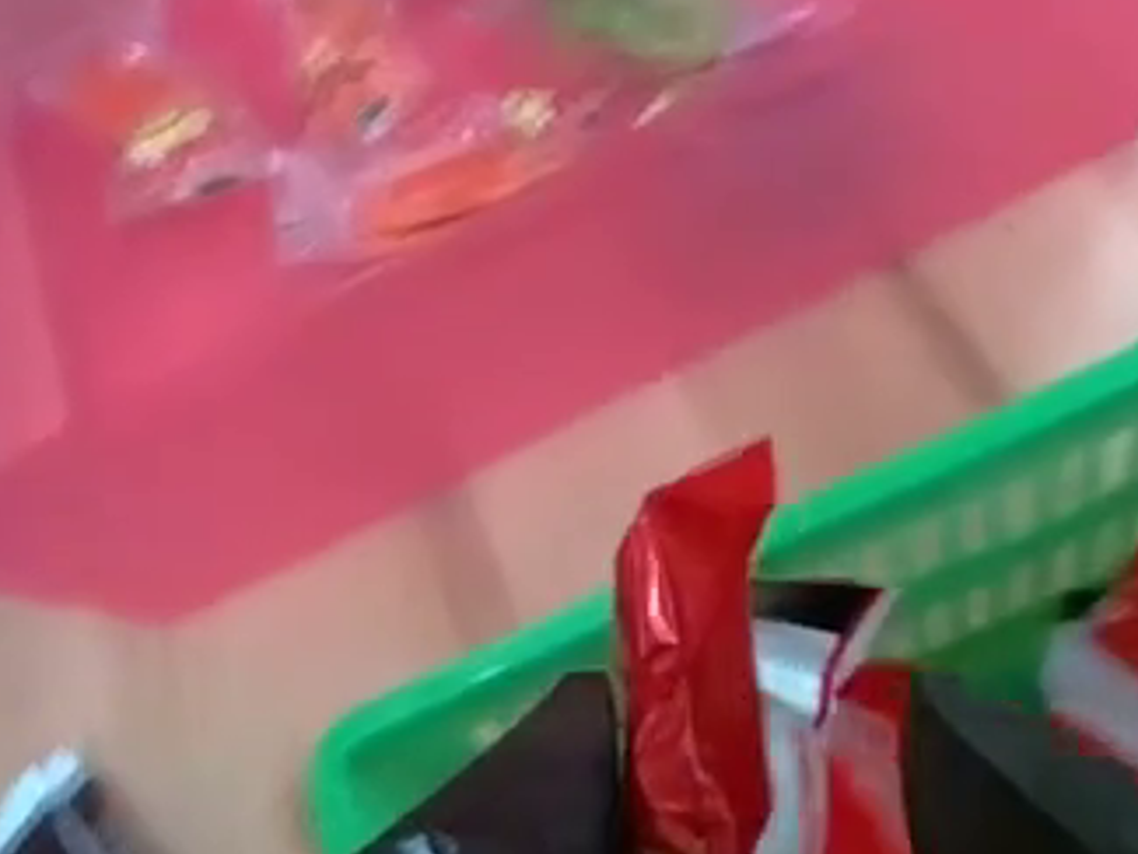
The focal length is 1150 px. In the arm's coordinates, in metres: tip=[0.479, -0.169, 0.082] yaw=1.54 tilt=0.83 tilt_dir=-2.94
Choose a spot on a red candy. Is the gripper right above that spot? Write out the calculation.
Red candy: at (695, 673)
Where the gripper would land: (790, 733)
Gap right in the image ≈ -0.006 m
Gap up in the image ≈ 0.003 m
Image right, in the arm's axes = (cos(yaw), sin(yaw)) = (cos(1.54), sin(1.54)) = (0.031, 1.000)
Image up, in the arm's axes = (-sin(yaw), cos(yaw)) = (-1.000, 0.031)
Move = gap right * image right + gap up * image up = -0.006 * (0.031, 1.000) + 0.003 * (-1.000, 0.031) = (-0.003, -0.006) m
Goal = tip + move = (0.479, -0.169) + (-0.003, -0.006) = (0.476, -0.175) m
Length of the move = sqrt((-0.003)^2 + (-0.006)^2) = 0.007 m
Lined up (within 0.02 m)? 0.007 < 0.02, so yes
